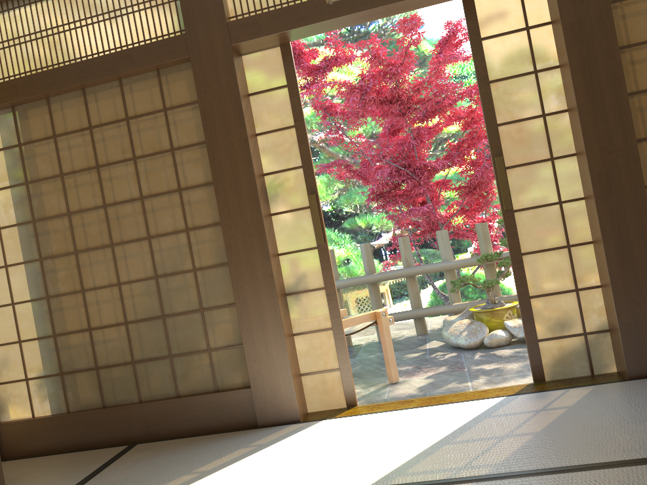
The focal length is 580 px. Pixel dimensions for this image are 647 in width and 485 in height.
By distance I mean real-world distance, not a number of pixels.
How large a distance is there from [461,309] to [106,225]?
3.57 meters

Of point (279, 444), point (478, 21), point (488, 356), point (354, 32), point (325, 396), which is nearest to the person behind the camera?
point (279, 444)

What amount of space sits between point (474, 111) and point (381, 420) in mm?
4434

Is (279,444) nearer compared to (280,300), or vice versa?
(279,444)

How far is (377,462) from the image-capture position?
255 cm

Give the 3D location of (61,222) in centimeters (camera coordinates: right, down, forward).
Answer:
(-167, -13, 371)

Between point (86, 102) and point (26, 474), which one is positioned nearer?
point (26, 474)

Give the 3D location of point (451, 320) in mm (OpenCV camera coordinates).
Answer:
(1226, 748, 5551)

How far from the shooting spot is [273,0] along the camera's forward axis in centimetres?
342

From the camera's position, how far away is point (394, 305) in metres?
9.55

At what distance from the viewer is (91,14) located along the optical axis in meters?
3.62

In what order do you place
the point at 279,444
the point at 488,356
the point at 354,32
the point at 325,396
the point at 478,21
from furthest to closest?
the point at 354,32, the point at 488,356, the point at 325,396, the point at 478,21, the point at 279,444

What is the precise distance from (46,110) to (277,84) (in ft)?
4.93

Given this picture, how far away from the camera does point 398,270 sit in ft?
19.4

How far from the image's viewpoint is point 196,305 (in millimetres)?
3558

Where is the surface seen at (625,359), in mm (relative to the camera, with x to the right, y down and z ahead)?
(1581, 612, 3046)

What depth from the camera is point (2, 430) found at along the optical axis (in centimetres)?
377

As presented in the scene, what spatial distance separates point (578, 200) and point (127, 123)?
2.71 metres

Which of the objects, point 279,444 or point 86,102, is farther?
point 86,102

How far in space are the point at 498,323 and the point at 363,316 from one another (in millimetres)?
1536

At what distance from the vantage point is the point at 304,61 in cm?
675

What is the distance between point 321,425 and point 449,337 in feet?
7.12

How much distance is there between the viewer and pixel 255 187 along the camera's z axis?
3.38 meters
